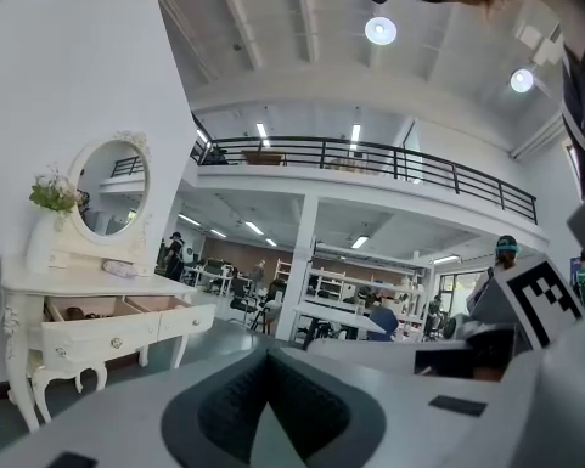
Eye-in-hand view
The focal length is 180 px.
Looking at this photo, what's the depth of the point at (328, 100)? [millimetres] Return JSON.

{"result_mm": 3570}

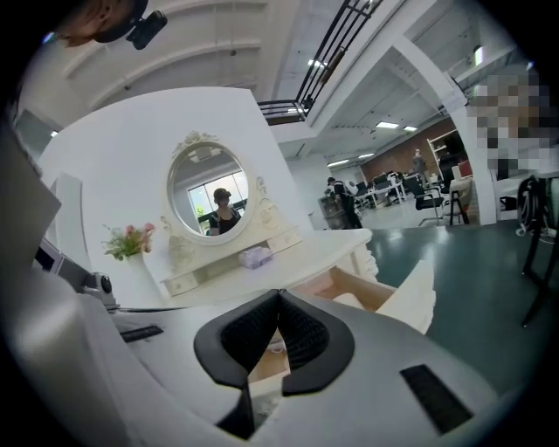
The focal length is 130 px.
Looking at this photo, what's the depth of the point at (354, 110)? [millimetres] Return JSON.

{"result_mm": 2138}

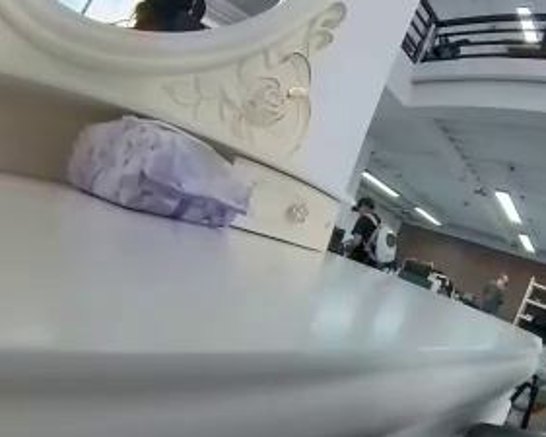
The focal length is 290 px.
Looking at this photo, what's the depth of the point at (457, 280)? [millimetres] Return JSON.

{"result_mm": 4168}

